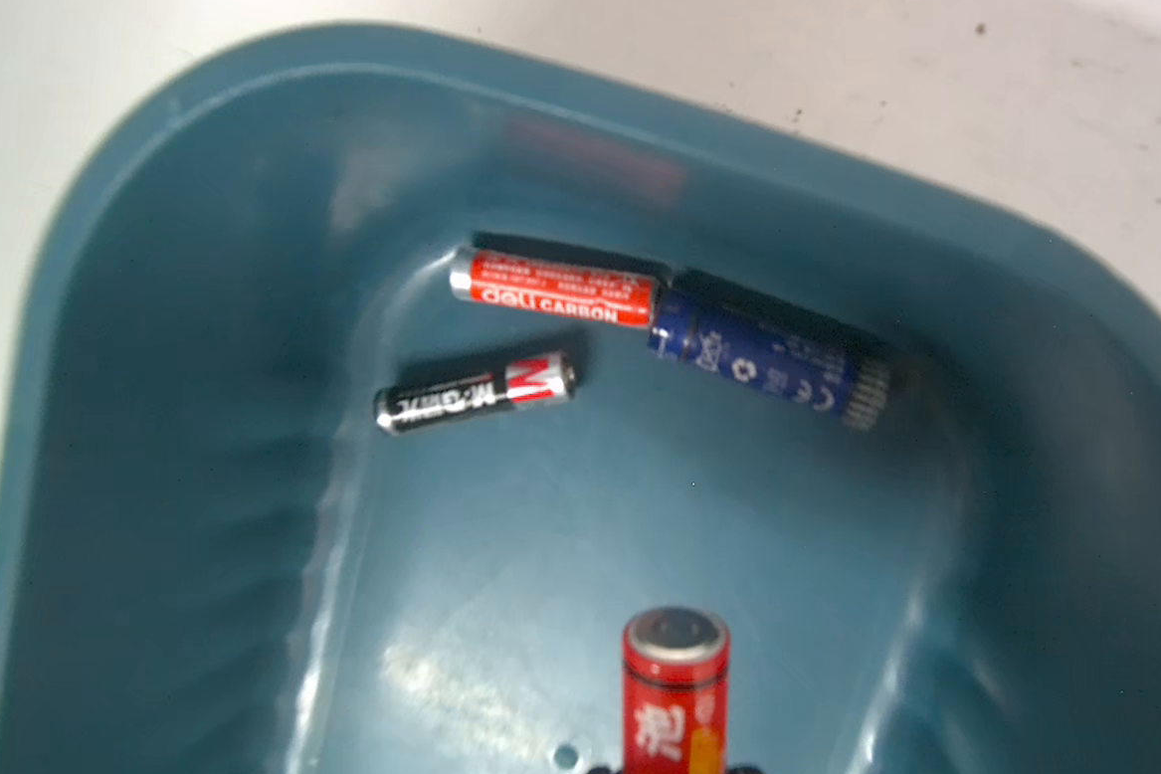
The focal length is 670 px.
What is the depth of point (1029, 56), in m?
0.132
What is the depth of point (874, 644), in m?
0.146
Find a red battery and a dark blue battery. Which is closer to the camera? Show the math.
Red battery: pixel (671, 640), depth ≈ 8.4 cm
Dark blue battery: pixel (824, 374), depth ≈ 13.1 cm
Comparison: 8.4 < 13.1
Answer: red battery
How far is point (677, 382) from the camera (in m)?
0.141
